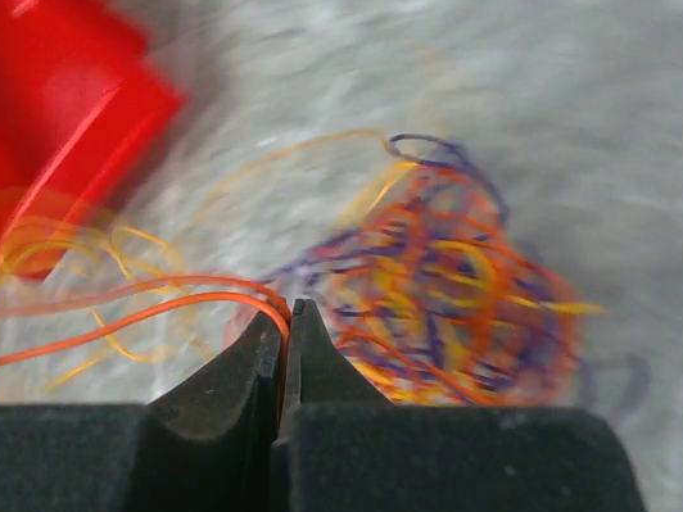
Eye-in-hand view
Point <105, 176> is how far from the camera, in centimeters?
Approx. 24.0 centimeters
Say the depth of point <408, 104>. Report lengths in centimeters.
Approx. 22.5 centimeters
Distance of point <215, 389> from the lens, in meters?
Approx. 0.085 meters
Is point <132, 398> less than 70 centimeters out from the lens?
Yes
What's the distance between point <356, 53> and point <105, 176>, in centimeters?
Approx. 12.1 centimeters
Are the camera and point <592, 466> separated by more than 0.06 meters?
No
